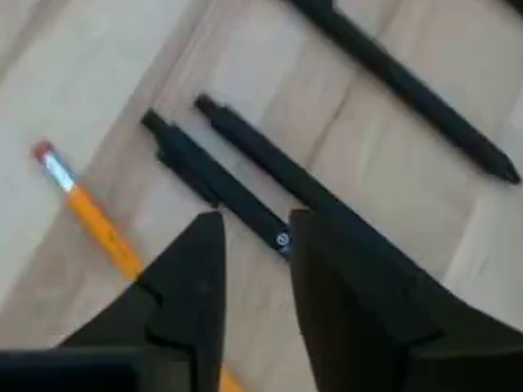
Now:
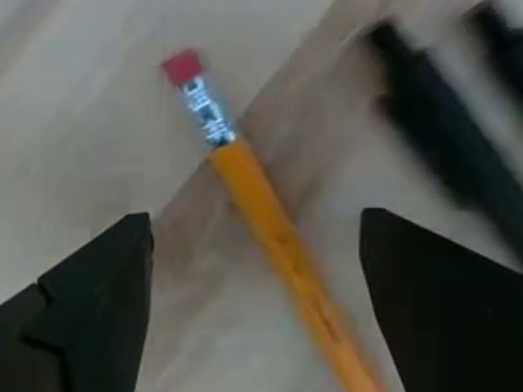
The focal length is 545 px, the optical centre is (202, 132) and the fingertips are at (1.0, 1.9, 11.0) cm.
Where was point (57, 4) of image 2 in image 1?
out of view
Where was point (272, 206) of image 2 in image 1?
[107, 222]
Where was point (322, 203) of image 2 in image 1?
[139, 219]
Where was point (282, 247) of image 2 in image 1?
[117, 245]
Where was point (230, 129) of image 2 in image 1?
[75, 183]
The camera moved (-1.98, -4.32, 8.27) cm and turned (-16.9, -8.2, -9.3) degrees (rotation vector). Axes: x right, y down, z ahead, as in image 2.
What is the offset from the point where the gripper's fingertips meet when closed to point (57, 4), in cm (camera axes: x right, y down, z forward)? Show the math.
Same point in image 1: out of view, so can't triangulate
Depth: about 10.4 cm
Right of the camera = (x - centre x) * depth / focal length = (57 - 202) * 10.4 / 545 = -2.8 cm
Down from the camera = (y - centre y) * depth / focal length = (4 - 132) * 10.4 / 545 = -2.4 cm
Offset = (right, down, depth) - fingertips = (-2.8, -2.4, 10.4) - (1.0, 1.9, 11.0) = (-3.8, -4.3, -0.6) cm
Would the fingertips close on that exact spot? no
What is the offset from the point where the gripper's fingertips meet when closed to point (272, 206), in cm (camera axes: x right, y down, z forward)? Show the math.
Same point in image 1: (107, 222)
Lens distortion: small
Without the rotation = (107, 222) rotated by (16.9, 8.2, 9.3) degrees = (186, 50)
Shift in y = 50 - 206 = -156 px
Pixels from centre = 50 - 132 = -82 px
Depth = (focal length * move down - pixels from centre * move ahead) / shift = (545 * (-4.32) - (-82) * 8.27) / (-156) = (-2354.4 - (-678.14)) / (-156) = -1676.26 / (-156) = 10.7 cm
Right of the camera = (x - centre x) * depth / focal length = (272 - 202) * 10.7 / 545 = 1.4 cm
Down from the camera = (y - centre y) * depth / focal length = (206 - 132) * 10.7 / 545 = 1.5 cm
Offset = (right, down, depth) - fingertips = (1.4, 1.5, 10.7) - (1.0, 1.9, 11.0) = (0.4, -0.4, -0.3) cm
Would the fingertips close on that exact spot? yes
